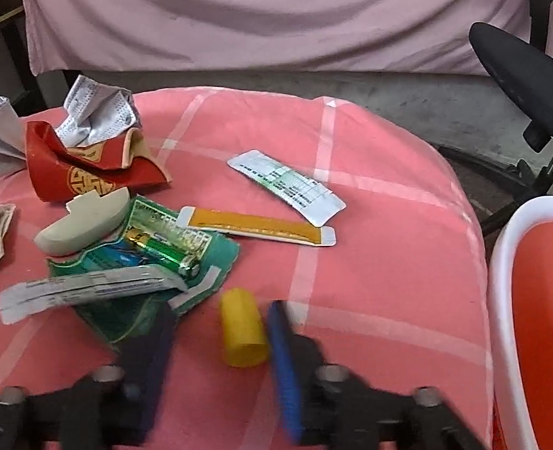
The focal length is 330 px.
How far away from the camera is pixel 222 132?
0.222 m

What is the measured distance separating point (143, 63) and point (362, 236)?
101.1cm

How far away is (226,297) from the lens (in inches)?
4.81

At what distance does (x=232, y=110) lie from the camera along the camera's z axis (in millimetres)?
242

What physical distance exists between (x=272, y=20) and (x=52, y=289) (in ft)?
2.968

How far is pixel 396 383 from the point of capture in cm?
10.7

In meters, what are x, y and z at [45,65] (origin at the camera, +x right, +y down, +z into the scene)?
(-0.784, -0.581, 0.829)

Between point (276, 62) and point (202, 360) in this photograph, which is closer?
point (202, 360)

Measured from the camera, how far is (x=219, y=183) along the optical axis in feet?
0.611

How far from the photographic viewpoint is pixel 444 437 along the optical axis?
0.057 m

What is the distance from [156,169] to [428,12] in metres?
0.874

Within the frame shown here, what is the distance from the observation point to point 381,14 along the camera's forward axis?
0.712 m

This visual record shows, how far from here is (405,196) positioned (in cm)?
19.0

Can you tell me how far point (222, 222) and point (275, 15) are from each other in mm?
835

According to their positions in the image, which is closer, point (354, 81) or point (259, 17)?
point (259, 17)

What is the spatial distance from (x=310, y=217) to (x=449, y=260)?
8.2cm

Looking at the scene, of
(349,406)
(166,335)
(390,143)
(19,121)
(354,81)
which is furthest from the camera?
(354,81)

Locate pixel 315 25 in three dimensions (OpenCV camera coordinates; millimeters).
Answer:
(130, -545, 772)

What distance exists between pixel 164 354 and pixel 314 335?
5.9cm

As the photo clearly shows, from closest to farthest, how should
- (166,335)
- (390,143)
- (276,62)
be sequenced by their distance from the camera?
(166,335), (390,143), (276,62)

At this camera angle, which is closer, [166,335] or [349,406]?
[349,406]

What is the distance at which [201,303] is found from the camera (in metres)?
0.128

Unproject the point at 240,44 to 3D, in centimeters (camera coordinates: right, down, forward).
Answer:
(-8.4, -52.6, 84.1)
